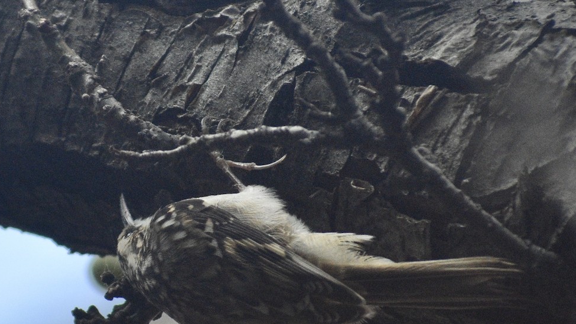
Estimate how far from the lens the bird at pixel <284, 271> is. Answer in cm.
Roughly 23.3 centimetres
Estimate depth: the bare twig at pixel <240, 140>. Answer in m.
Roughly 0.210 metres
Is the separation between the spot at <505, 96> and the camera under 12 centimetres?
Nope
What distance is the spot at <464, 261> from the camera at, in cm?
Roughly 20.8 centimetres
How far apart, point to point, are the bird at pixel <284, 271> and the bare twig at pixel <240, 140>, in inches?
Roughly 1.7 inches
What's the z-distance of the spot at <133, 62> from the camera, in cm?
Roughly 27.1 centimetres
